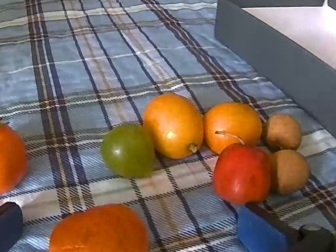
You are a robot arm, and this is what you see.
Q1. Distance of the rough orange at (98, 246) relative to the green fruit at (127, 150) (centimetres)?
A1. 6.1 cm

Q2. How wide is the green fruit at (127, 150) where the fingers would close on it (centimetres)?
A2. 2.7 cm

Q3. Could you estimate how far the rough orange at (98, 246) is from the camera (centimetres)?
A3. 11.5 cm

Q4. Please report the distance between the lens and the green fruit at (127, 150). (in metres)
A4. 0.166 m

